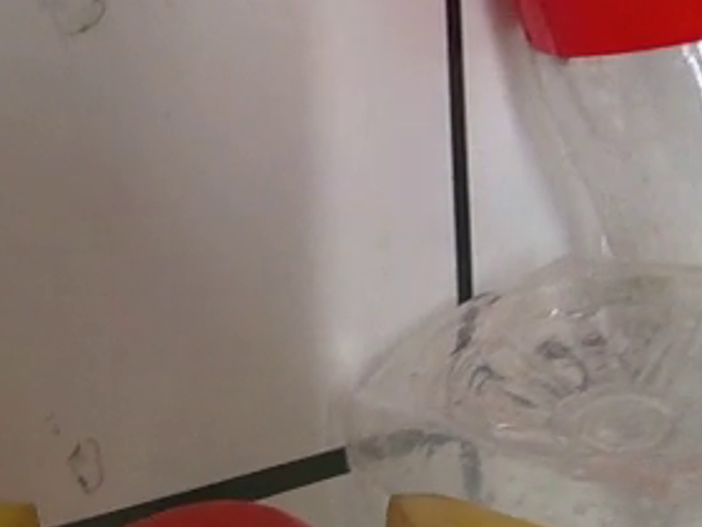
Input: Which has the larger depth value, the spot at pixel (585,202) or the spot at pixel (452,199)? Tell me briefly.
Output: Looks like the spot at pixel (585,202).
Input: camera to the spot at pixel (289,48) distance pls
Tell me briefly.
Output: Roughly 5.3 in from the viewpoint.
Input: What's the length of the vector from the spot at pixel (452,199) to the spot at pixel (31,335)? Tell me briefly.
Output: Estimated: 2.9 in.
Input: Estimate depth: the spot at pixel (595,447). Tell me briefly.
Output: 4.6 in, roughly.
